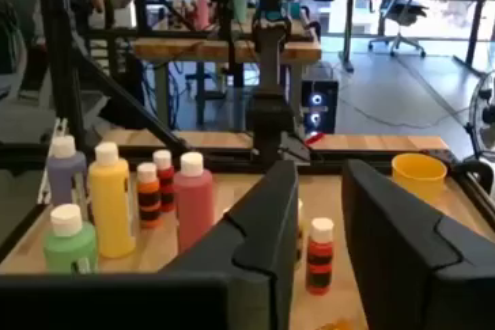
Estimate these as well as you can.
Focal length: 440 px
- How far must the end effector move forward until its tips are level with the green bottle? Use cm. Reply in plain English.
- 26.0 cm ahead.
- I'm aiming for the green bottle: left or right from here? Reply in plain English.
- That's left.
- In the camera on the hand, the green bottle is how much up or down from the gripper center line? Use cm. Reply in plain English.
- Around 22.0 cm down, I think.
